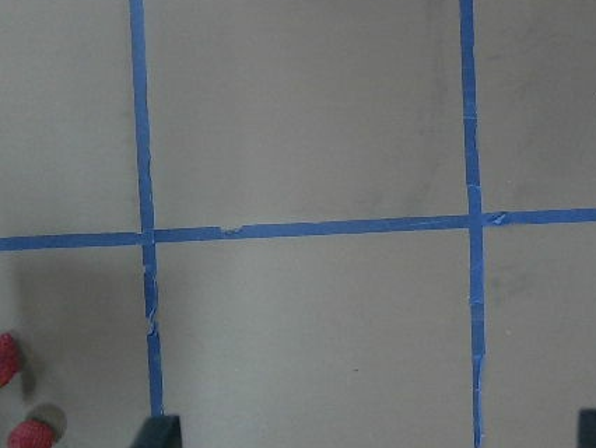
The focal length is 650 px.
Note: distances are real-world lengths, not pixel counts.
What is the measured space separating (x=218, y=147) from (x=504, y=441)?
308 mm

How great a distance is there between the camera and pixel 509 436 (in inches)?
19.40

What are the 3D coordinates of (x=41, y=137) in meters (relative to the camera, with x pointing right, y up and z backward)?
(-0.189, 0.064, -0.484)

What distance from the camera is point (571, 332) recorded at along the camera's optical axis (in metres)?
0.483

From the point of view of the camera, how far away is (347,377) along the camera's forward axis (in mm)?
493

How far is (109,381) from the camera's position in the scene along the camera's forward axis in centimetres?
49.9

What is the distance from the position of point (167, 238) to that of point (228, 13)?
0.563ft

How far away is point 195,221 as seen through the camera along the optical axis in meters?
0.486

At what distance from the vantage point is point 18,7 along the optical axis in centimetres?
47.6

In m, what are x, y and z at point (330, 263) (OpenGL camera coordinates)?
(0.025, -0.030, -0.486)

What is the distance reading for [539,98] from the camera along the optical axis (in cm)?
46.8

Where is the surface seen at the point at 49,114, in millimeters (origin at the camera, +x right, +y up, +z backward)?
(-182, 81, -482)

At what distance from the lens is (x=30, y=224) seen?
0.490 metres

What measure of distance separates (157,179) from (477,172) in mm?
237

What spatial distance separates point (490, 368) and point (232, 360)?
193mm

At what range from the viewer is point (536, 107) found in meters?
0.468

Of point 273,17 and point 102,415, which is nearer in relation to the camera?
point 273,17

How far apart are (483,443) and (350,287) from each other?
15.6cm

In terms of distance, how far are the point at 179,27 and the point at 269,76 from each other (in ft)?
0.244
